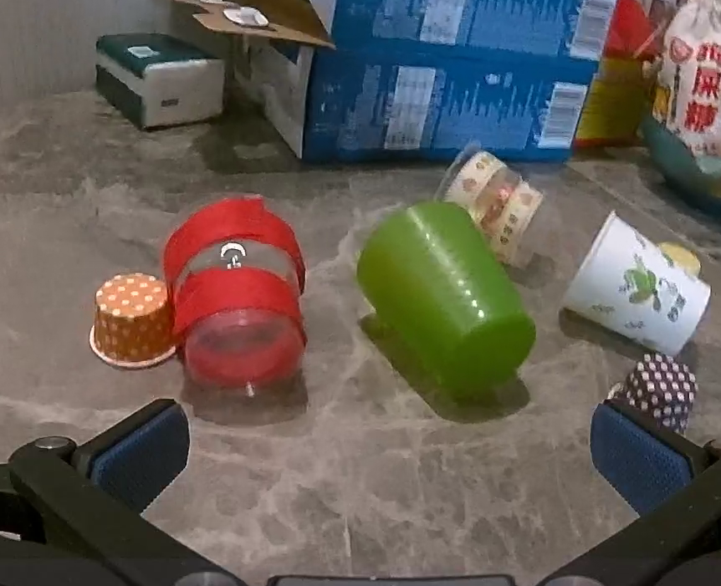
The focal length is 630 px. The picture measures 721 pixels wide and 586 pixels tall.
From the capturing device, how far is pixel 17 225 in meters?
0.374

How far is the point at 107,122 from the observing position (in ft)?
1.771

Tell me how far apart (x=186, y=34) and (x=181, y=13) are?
2.5 cm

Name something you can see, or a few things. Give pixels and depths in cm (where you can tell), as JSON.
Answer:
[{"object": "orange dotted cupcake cup", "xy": [134, 319], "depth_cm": 27.8}, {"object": "clear patterned cup", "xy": [493, 196]}, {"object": "grey marble table", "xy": [305, 472], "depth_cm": 25.4}, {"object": "white paper cup", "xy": [637, 293], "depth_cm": 32.1}, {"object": "purple dotted cupcake cup", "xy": [661, 389], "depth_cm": 28.6}, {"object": "green plastic cup", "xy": [443, 307], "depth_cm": 28.6}]

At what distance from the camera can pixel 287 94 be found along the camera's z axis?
1.697 feet

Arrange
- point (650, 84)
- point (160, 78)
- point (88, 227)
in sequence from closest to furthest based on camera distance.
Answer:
point (88, 227) < point (160, 78) < point (650, 84)

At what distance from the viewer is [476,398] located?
1.012 feet

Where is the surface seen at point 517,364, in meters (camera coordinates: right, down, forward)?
(0.077, 0.035, 0.300)

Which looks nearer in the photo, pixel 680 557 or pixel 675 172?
pixel 680 557

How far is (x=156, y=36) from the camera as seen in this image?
591mm

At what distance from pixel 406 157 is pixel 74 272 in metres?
0.315

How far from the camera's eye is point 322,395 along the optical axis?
29.5 centimetres

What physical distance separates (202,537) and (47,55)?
55.9 centimetres

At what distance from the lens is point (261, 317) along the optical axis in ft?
0.846

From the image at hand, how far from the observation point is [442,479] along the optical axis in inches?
10.31

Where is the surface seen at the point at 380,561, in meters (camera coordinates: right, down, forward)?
(0.007, 0.103, 0.223)

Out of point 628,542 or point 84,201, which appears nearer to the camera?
point 628,542

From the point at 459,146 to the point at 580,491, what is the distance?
0.379 m
